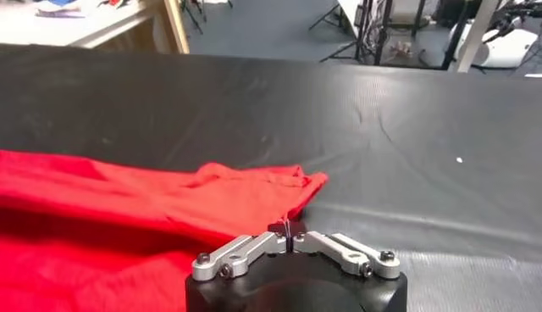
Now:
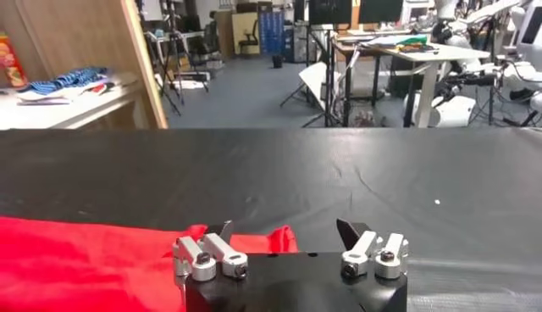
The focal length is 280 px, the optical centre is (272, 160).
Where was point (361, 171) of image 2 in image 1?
[383, 118]
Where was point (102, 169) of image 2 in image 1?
[120, 95]
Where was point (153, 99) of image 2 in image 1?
[172, 17]
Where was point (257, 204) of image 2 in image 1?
[272, 145]
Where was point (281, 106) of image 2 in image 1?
[310, 30]
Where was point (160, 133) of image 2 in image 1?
[180, 59]
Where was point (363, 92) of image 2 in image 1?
[404, 19]
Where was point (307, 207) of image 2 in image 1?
[322, 152]
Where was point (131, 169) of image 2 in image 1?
[149, 97]
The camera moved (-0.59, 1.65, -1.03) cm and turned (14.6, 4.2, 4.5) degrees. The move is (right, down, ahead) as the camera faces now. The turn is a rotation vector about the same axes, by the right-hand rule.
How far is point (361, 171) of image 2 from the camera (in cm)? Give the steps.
In image 1: (383, 118)
Lens distortion: small
With the camera's turn undone = (383, 118) rotated by (-14.6, -4.2, -4.5) degrees = (358, 182)
Shift in y = 182 − 171 = 11 px
Pixels from centre = 182 − 160 = 22 px
Depth = (focal length × move down − pixels from centre × move ahead) / shift = (280 × 1.65 − 22 × (-1.03)) / 11 = (462 − (-22.66)) / 11 = 484.66 / 11 = 44.1 cm
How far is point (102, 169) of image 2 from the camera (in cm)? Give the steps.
In image 1: (120, 95)
Lens distortion: small
With the camera's turn undone = (120, 95) rotated by (-14.6, -4.2, -4.5) degrees = (94, 179)
Shift in y = 179 − 169 = 10 px
Pixels from centre = 179 − 160 = 19 px
Depth = (focal length × move down − pixels from centre × move ahead) / shift = (280 × 1.65 − 19 × (-1.03)) / 10 = (462 − (-19.57)) / 10 = 481.57 / 10 = 48.2 cm
